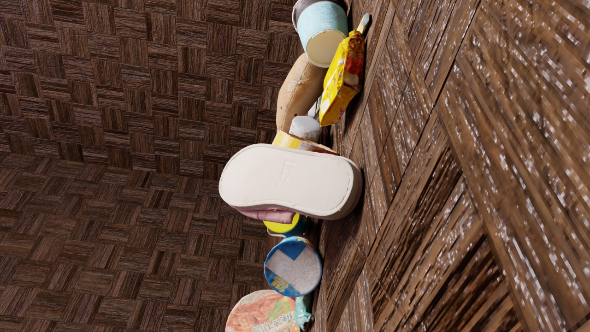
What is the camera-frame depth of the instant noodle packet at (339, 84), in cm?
65.1
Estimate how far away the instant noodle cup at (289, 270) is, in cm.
75.9
